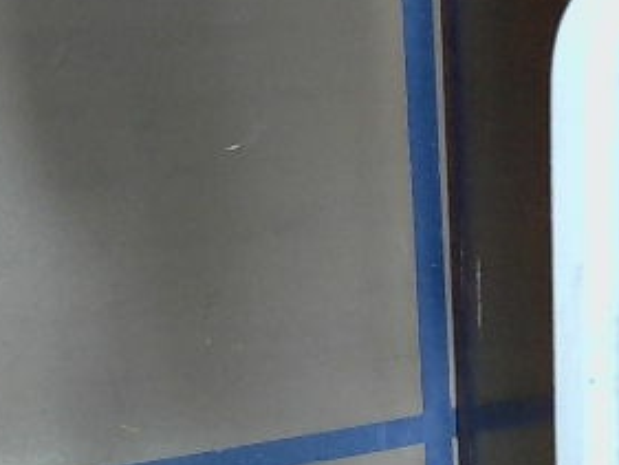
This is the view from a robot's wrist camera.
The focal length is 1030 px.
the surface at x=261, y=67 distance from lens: 308 mm
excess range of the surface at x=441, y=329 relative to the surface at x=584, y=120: 179 mm
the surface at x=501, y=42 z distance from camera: 266 mm
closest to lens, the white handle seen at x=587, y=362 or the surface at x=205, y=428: the white handle seen at x=587, y=362
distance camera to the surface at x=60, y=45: 299 mm
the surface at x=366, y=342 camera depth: 328 mm
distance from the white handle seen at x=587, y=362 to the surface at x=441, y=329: 173 mm
